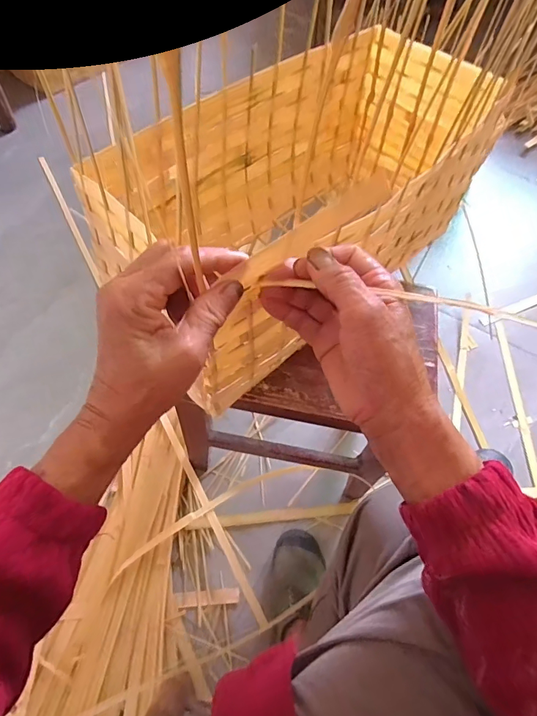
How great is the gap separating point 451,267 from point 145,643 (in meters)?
1.01

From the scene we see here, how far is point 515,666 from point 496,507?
79 millimetres

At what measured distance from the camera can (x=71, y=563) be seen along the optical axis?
0.826ft

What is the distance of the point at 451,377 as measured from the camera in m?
0.92

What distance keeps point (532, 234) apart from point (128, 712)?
1.35 m

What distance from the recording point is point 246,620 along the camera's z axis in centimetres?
68.4

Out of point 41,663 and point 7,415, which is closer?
point 41,663

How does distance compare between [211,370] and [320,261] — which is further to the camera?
[211,370]

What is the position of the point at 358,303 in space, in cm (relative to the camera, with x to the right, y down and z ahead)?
(5.4, -3.3, 26.0)

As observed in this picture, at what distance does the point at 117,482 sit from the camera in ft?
2.53

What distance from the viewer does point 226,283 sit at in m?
0.29

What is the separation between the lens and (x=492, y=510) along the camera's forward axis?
232 millimetres

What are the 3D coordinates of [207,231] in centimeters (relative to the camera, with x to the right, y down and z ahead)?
(-7.7, -16.1, 54.5)

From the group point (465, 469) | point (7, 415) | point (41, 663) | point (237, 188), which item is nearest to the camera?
point (465, 469)

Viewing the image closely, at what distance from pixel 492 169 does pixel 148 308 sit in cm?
135.2

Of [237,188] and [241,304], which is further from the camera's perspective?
[237,188]

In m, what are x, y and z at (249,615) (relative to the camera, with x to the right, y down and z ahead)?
(-0.031, 0.411, 0.684)

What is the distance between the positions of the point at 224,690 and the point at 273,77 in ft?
1.86

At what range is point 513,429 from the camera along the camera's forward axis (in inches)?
34.25

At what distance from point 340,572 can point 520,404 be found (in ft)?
2.19

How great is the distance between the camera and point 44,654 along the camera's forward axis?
0.66 metres

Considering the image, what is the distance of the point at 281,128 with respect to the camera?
521 millimetres

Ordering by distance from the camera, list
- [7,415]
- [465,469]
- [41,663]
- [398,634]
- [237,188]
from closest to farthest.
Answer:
[465,469] → [398,634] → [237,188] → [41,663] → [7,415]
